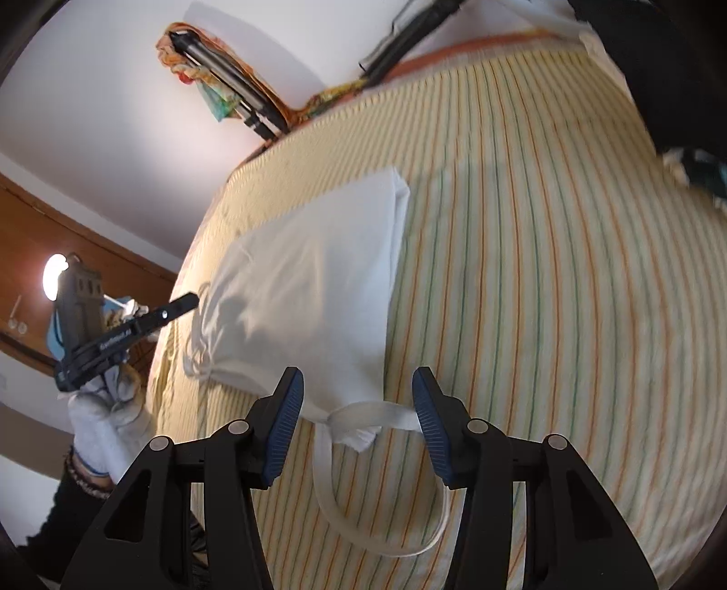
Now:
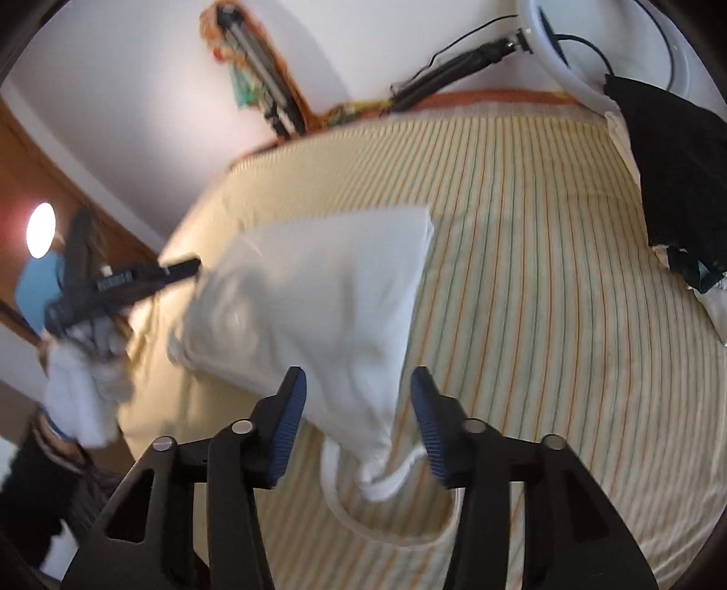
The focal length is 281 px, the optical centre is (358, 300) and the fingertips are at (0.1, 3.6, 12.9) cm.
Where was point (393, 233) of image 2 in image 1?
[364, 203]
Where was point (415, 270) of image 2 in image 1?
[387, 236]
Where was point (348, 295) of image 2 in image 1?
[328, 278]
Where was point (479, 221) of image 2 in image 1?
[458, 173]
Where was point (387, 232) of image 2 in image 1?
[360, 205]
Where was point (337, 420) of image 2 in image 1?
[326, 412]
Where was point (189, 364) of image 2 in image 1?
[201, 377]
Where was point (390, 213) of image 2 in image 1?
[358, 185]
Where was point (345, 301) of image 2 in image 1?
[326, 285]
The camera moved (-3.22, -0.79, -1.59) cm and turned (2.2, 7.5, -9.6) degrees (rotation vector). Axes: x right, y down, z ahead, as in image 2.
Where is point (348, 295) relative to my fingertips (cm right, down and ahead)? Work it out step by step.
Same point in image 1: (328, 278)
Lens distortion: small
Corrected for the turn = (328, 278) rotated by (-2.2, -7.5, 9.6) degrees = (294, 281)
Parallax in x = 294 - 348 = -54 px
Pixels from centre = 294 - 358 = -64 px
Depth = (focal length * move right - pixels from centre * move ahead) / parallax = (281 * (-3.22) - (-64) * (-1.59)) / (-54) = (-904.82 - 101.76) / (-54) = -1006.58 / (-54) = 18.6 cm
Right of the camera = (x - centre x) * depth / focal length = (348 - 358) * 18.6 / 281 = -0.7 cm
Down from the camera = (y - centre y) * depth / focal length = (295 - 300) * 18.6 / 281 = -0.3 cm
From the fingertips = (right, down, depth) - fingertips = (-0.7, -0.3, 18.6) - (0.1, 3.6, 12.9) = (-0.8, -3.9, 5.7) cm
Between the fingers? no
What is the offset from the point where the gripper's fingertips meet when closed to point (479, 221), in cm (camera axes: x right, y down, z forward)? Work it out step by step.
Same point in image 1: (458, 173)
Lens distortion: large, but it mostly cancels out here
Corrected for the turn = (458, 173) rotated by (-2.2, -7.5, 9.6) degrees = (435, 205)
Parallax in x = 435 - 479 = -44 px
Pixels from centre = 435 - 358 = 77 px
Depth = (focal length * move right - pixels from centre * move ahead) / parallax = (281 * (-3.22) - 77 * (-1.59)) / (-44) = (-904.82 - (-122.43)) / (-44) = -782.39 / (-44) = 17.8 cm
Right of the camera: about 8.4 cm
Down from the camera: about -5.6 cm
From the fingertips = (right, down, depth) - fingertips = (8.4, -5.6, 17.8) - (0.1, 3.6, 12.9) = (8.3, -9.2, 4.9) cm
Between the fingers? no
